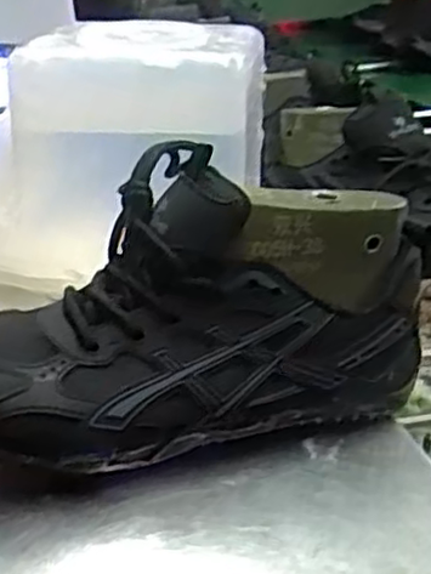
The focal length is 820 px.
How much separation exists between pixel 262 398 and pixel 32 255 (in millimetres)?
242

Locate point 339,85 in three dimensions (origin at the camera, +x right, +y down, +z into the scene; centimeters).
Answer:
(11.7, -19.1, 79.2)

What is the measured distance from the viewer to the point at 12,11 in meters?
1.14

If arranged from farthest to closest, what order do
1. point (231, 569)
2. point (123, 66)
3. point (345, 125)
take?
1. point (345, 125)
2. point (123, 66)
3. point (231, 569)

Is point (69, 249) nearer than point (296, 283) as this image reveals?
No

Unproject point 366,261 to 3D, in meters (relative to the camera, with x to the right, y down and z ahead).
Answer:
(0.074, -0.012, 0.406)

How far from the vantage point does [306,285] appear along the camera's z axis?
0.40 m

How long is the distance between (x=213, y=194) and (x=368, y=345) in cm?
10.8

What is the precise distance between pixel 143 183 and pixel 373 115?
0.33 metres

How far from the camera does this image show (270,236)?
39.0cm

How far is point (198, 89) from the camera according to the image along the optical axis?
1.649 ft

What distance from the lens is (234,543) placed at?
0.35 metres

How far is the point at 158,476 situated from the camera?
1.275ft

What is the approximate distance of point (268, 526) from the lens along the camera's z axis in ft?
1.18

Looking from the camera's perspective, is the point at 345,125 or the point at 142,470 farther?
the point at 345,125

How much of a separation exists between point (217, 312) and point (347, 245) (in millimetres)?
73

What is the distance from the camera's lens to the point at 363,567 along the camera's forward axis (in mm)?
340

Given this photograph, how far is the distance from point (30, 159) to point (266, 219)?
21.8cm

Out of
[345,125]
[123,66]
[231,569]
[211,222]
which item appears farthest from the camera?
[345,125]

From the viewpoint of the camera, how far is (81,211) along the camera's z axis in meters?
0.54

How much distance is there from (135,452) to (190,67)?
244 mm

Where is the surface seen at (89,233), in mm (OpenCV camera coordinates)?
(-84, -35, 543)

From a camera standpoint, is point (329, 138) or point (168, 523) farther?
point (329, 138)
